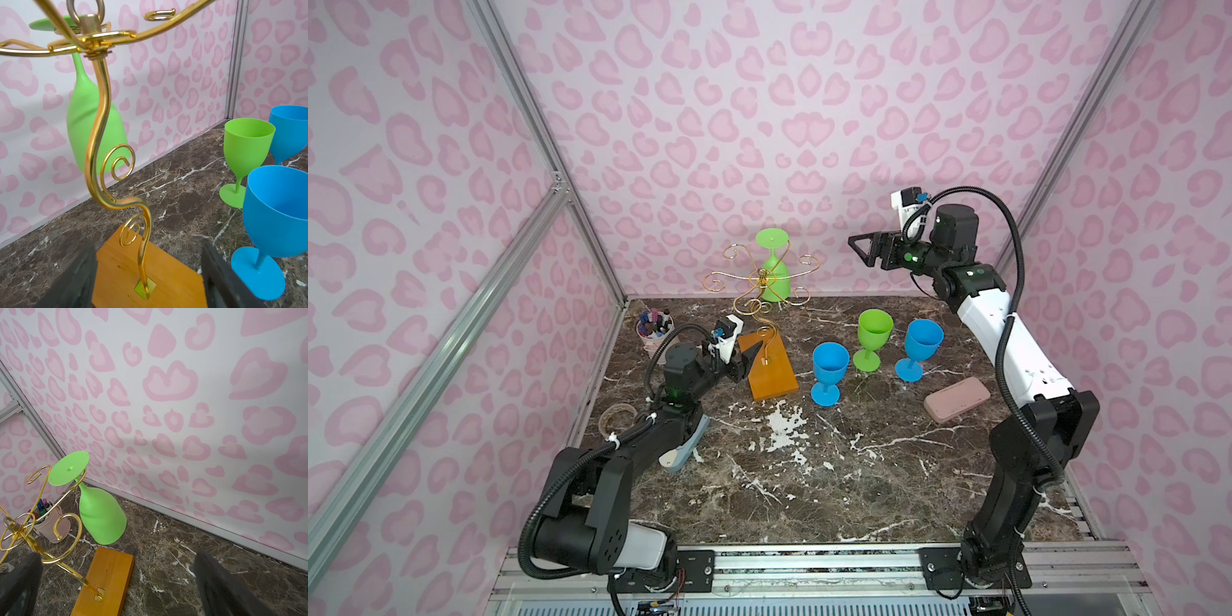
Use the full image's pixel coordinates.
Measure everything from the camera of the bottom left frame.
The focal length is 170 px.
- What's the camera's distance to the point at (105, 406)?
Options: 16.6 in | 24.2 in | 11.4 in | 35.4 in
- 16.6 in
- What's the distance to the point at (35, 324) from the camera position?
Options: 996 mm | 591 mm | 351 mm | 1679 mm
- 351 mm
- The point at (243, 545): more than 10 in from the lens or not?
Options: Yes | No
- Yes
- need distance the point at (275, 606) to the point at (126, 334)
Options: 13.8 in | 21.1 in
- 21.1 in
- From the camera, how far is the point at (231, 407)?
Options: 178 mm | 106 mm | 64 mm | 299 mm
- 299 mm
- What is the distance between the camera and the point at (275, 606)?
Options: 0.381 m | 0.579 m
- 0.381 m
